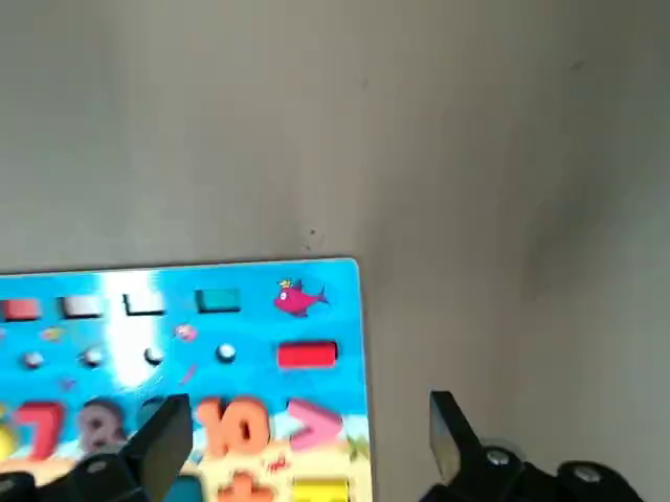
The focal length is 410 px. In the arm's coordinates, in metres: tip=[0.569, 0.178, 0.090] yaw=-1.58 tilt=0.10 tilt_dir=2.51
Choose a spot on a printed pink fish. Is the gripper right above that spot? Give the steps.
Printed pink fish: pixel (291, 300)
Going straight down, the gripper lands at: (329, 323)
Gap right in the image ≈ -0.021 m
Gap up in the image ≈ 0.014 m
Image right, in the arm's axes = (cos(yaw), sin(yaw)) = (cos(-1.58), sin(-1.58)) = (-0.009, -1.000)
Image up, in the arm's axes = (-sin(yaw), cos(yaw)) = (1.000, -0.009)
Move = gap right × image right + gap up × image up = -0.021 × (-0.009, -1.000) + 0.014 × (1.000, -0.009) = (0.014, 0.021) m
New position = tip + move = (0.569, 0.178) + (0.014, 0.021) = (0.583, 0.199) m
Length of the move = √(0.014² + 0.021²) = 0.025 m
Lined up (within 0.02 m)? 0.025 ≥ 0.02, so no
